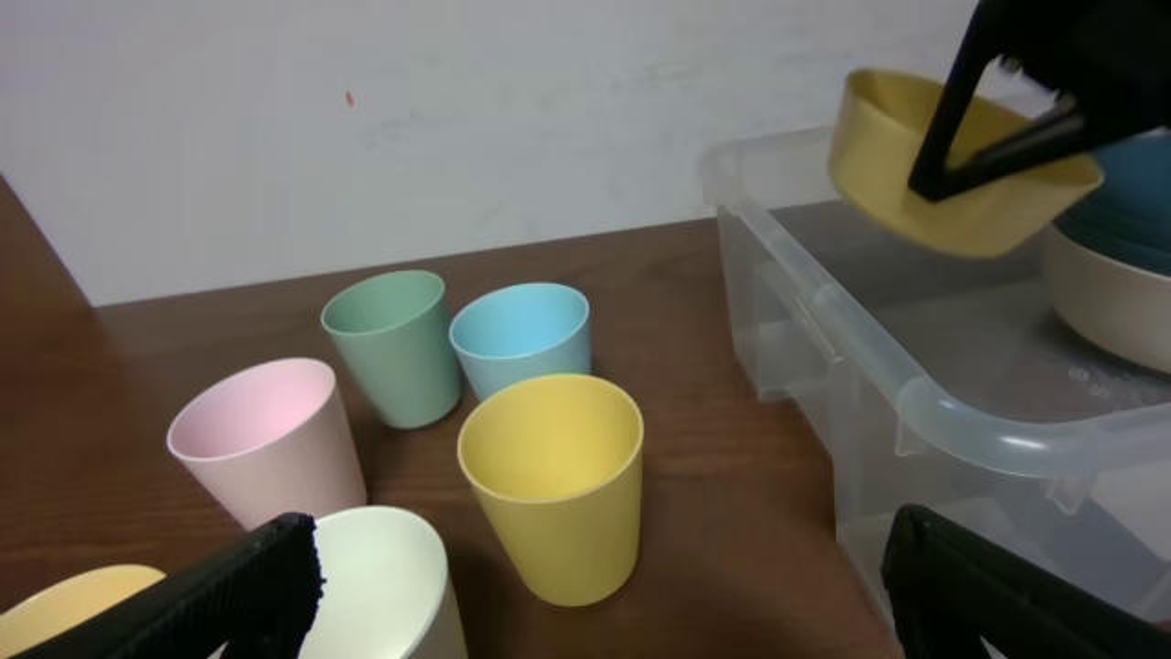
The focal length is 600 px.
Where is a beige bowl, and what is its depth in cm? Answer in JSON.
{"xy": [1111, 299], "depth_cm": 30.4}
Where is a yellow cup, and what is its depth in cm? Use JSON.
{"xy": [551, 438], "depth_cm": 28.5}
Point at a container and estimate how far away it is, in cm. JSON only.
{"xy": [990, 421], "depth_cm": 14.7}
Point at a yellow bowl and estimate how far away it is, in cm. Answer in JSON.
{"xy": [92, 592], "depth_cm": 21.2}
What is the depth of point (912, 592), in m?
0.075
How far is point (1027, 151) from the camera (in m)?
0.207
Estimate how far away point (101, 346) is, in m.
0.549
